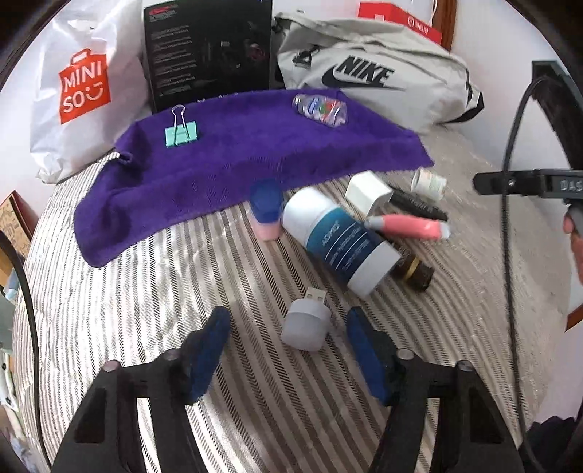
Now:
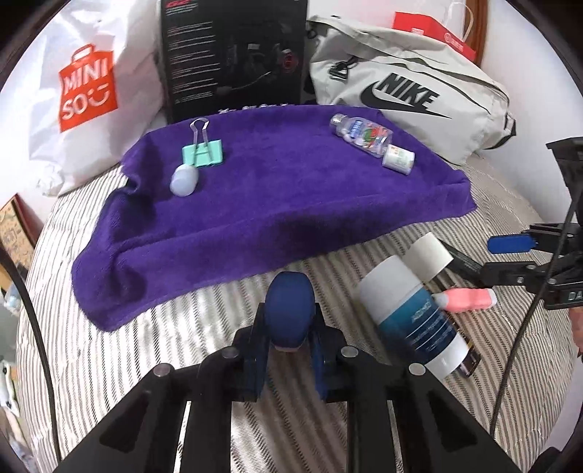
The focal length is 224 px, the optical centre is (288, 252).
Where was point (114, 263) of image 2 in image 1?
[107, 205]
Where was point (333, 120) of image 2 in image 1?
[295, 100]
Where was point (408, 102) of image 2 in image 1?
[366, 80]
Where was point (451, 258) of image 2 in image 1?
[389, 191]
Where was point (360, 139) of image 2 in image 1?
[317, 113]
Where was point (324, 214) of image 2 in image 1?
[268, 157]
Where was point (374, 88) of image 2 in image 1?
[334, 71]
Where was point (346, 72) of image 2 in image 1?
[309, 59]
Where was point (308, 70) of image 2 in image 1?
[276, 60]
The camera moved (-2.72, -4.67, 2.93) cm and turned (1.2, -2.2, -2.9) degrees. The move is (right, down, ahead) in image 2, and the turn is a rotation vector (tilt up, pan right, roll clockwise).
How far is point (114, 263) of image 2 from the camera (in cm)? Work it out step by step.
In image 1: (107, 205)
Lens distortion: too large to triangulate
Depth ~ 10.0 cm
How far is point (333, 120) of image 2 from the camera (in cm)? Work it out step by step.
In image 1: (295, 100)
Lens distortion: too large to triangulate
Depth ~ 25.2 cm
